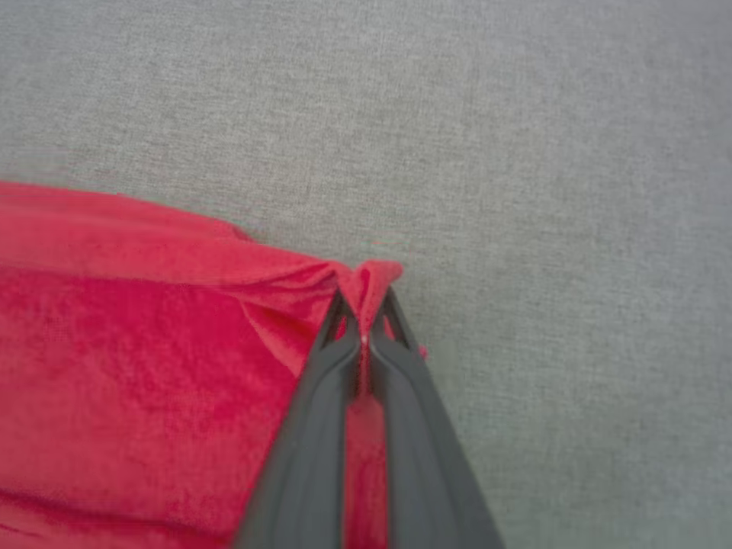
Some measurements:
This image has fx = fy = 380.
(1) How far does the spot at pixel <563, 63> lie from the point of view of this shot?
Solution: The range from the camera to the spot at pixel <563, 63> is 18.4 cm.
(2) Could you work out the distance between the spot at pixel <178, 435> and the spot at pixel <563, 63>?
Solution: The distance of the spot at pixel <178, 435> from the spot at pixel <563, 63> is about 24.2 cm.
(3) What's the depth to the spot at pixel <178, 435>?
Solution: From the lens, the spot at pixel <178, 435> is about 13.9 cm away.
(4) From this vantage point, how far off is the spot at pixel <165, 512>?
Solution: The spot at pixel <165, 512> lies at roughly 13.3 cm from the camera.
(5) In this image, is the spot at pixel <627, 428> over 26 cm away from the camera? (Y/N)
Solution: N
